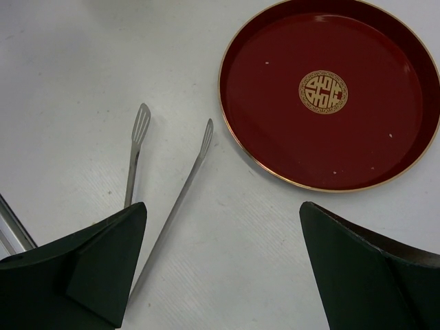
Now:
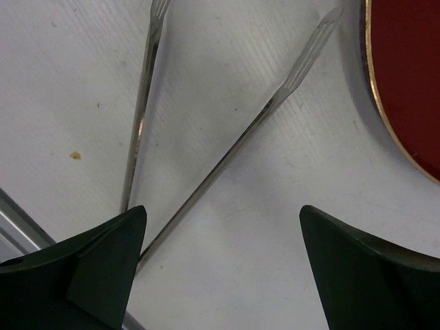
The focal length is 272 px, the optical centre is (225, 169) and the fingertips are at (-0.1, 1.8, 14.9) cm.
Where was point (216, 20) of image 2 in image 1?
[165, 141]
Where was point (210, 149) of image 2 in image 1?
[170, 202]
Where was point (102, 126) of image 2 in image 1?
[111, 203]
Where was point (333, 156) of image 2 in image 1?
[245, 193]
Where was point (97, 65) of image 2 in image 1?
[110, 172]
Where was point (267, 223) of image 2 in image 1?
[218, 249]
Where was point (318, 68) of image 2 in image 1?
[219, 149]
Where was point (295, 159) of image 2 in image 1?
[223, 200]
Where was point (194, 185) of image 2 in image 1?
[164, 220]
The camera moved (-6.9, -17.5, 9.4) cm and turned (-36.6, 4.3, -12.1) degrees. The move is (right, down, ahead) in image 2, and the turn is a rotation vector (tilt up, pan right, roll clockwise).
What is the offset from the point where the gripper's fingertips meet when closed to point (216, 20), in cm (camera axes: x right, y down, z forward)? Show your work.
Same point in image 1: (165, 141)
Lens distortion: small
With the camera's turn undone = (165, 141) rotated by (36.6, -4.3, 12.1) degrees = (150, -105)
Disparity in y = -105 - 20 = -125 px
Pixels from centre = -105 - 169 = -274 px
Depth = (focal length × move down - pixels from centre × move ahead) / disparity = (272 × (-17.5) - (-274) × 9.4) / (-125) = (-4760 - (-2575.6)) / (-125) = -2184.4 / (-125) = 17.5 cm
Right of the camera = (x - centre x) × depth / focal length = (216 - 225) × 17.5 / 272 = -0.6 cm
Down from the camera = (y - centre y) × depth / focal length = (20 - 169) × 17.5 / 272 = -9.6 cm
Offset = (right, down, depth) - fingertips = (-0.6, -9.6, 17.5) - (-0.1, 1.8, 14.9) = (-0.5, -11.4, 2.6) cm
Between the fingers? no
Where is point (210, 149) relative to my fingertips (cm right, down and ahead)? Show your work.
Same point in image 1: (170, 202)
Lens distortion: small
With the camera's turn undone = (170, 202) rotated by (36.6, -4.3, 12.1) degrees = (151, -4)
Disparity in y = -4 - 149 = -153 px
Pixels from centre = -4 - 169 = -173 px
Depth = (focal length × move down - pixels from centre × move ahead) / disparity = (272 × (-17.5) - (-173) × 9.4) / (-153) = (-4760 - (-1626.2)) / (-153) = -3133.8 / (-153) = 20.5 cm
Right of the camera = (x - centre x) × depth / focal length = (210 - 225) × 20.5 / 272 = -1.1 cm
Down from the camera = (y - centre y) × depth / focal length = (149 - 169) × 20.5 / 272 = -1.5 cm
Offset = (right, down, depth) - fingertips = (-1.1, -1.5, 20.5) - (-0.1, 1.8, 14.9) = (-1.0, -3.3, 5.6) cm
Between the fingers? no
